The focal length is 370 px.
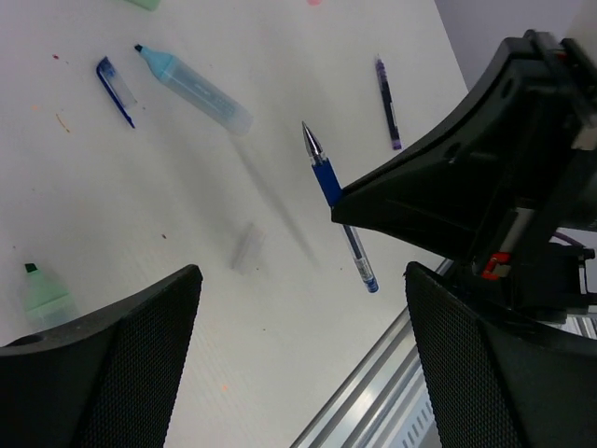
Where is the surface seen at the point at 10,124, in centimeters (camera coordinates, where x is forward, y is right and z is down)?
(21.9, -17.8, -6.1)

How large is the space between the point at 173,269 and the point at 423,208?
0.594ft

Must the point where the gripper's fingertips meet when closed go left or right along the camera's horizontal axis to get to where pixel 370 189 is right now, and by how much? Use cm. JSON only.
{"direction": "right", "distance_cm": 3.8}

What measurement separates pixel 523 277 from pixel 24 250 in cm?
45.1

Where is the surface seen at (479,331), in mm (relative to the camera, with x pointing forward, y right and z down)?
(86, 42, 25)

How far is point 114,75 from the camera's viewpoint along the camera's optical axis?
0.260 meters

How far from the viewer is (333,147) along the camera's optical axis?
0.389 m

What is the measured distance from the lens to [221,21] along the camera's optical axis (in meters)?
0.323

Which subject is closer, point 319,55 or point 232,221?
point 232,221

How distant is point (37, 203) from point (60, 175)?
22mm

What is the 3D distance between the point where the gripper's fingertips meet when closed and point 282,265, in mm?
181

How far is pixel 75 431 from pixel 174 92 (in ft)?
0.873

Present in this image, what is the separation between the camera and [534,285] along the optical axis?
39.2 centimetres

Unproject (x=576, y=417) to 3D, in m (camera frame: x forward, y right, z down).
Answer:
(0.059, 0.044, 0.031)

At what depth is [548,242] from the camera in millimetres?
162

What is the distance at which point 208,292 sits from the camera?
0.926 ft

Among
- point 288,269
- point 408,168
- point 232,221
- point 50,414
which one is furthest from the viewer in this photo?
point 288,269

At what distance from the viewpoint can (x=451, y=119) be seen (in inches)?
7.14

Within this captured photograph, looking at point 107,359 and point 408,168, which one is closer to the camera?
point 107,359

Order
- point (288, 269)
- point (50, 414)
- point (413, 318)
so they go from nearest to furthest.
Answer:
point (50, 414), point (413, 318), point (288, 269)

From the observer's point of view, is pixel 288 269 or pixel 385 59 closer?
pixel 288 269

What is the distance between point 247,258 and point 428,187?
0.172m

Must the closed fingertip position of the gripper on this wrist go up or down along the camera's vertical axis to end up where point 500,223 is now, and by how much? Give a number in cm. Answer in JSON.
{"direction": "up", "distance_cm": 1.9}

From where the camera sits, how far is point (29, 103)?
0.226 meters

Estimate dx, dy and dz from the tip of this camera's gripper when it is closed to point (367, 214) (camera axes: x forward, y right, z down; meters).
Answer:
(0.062, 0.038, -0.025)

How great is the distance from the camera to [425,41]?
0.545 metres

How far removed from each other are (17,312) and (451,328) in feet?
0.769
